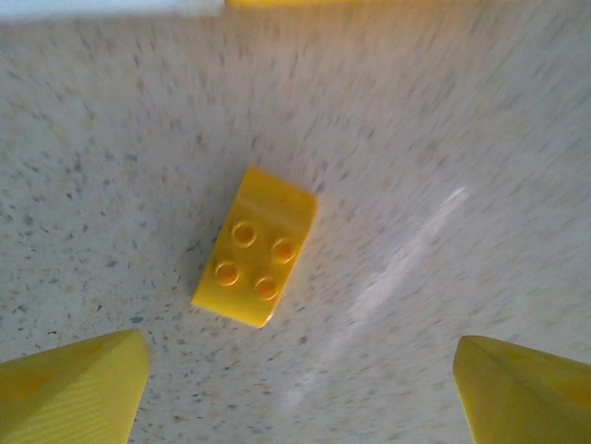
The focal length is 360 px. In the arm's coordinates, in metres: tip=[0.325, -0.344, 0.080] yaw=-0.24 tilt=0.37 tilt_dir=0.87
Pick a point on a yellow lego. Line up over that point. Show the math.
Yellow lego: at (268, 226)
Spot straight below the gripper: (280, 294)
Offset right in the image ~ -0.004 m
Offset up in the image ~ 0.026 m
Image right, in the arm's axes = (cos(yaw), sin(yaw)) = (cos(-0.24), sin(-0.24)) = (0.971, -0.238)
Image up, in the arm's axes = (-sin(yaw), cos(yaw)) = (0.238, 0.971)
Move = offset right * image right + offset up * image up = -0.004 * (0.971, -0.238) + 0.026 * (0.238, 0.971) = (0.002, 0.026) m
Target = tip + move = (0.325, -0.344) + (0.002, 0.026) = (0.327, -0.318) m
Length of the move = sqrt(0.002**2 + 0.026**2) = 0.026 m
Lined up before moving (within 0.02 m)? 0.026 >= 0.02, so no
